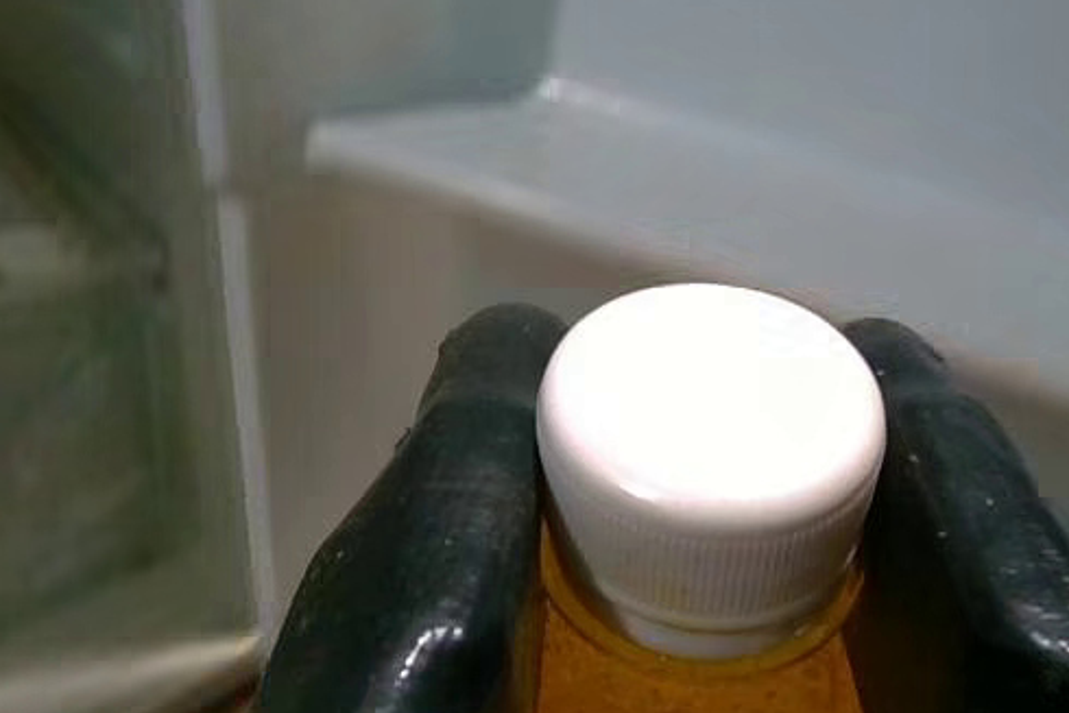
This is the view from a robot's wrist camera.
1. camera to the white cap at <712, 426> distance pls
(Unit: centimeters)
Depth: 6.9 centimeters.
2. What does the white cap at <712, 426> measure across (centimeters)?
That'd be about 2.6 centimeters.
